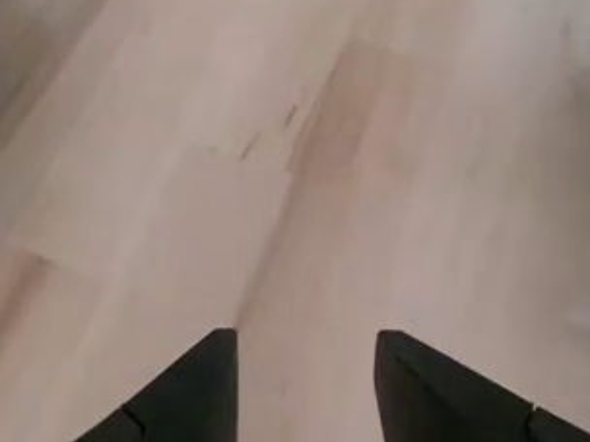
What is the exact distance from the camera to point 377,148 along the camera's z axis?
25.3 centimetres

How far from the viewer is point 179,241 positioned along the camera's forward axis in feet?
0.755

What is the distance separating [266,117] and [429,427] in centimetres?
19.2

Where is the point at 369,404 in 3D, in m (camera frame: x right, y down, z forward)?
(0.024, 0.060, 0.205)

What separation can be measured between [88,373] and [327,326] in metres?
0.083

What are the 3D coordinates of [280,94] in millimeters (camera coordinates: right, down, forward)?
(-7, -52, 264)

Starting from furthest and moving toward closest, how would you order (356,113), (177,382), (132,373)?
(356,113)
(132,373)
(177,382)

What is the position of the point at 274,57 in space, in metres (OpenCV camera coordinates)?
(-0.009, -0.070, 0.273)

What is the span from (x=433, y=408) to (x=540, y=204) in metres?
0.183

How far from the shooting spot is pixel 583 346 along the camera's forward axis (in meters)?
0.218

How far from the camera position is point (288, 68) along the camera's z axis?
0.888 ft

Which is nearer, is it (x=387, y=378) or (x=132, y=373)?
(x=387, y=378)

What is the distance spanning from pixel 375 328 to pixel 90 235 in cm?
10.9

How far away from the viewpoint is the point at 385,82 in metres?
0.269

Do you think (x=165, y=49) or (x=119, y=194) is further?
(x=165, y=49)

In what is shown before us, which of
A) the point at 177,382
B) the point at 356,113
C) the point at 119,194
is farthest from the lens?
the point at 356,113

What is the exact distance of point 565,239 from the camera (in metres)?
0.237

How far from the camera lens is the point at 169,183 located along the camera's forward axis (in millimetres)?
242

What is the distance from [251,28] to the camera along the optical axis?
28.1 cm

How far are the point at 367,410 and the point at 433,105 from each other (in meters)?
0.128

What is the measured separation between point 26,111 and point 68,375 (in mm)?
115

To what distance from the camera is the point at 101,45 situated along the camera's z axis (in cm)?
27.3

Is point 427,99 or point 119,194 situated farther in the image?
point 427,99
